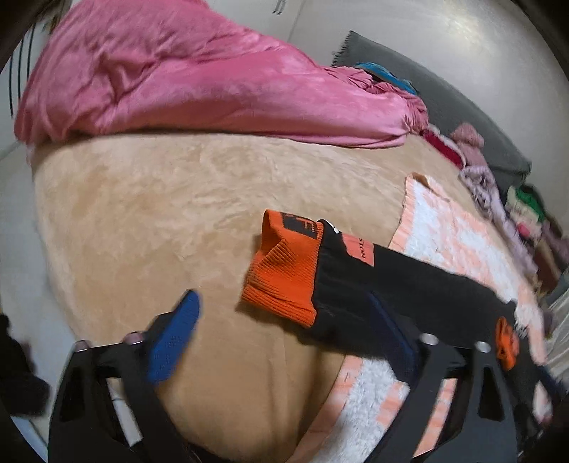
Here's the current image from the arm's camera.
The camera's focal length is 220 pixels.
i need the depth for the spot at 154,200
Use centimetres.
Close to 18cm.
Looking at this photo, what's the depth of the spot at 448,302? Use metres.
Maybe 0.21m.
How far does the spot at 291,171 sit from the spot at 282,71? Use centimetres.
Somewhere around 21cm.
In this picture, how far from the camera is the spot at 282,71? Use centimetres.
The depth is 32cm.
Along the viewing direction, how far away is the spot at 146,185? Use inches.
About 7in.
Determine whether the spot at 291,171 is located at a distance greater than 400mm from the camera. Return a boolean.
False
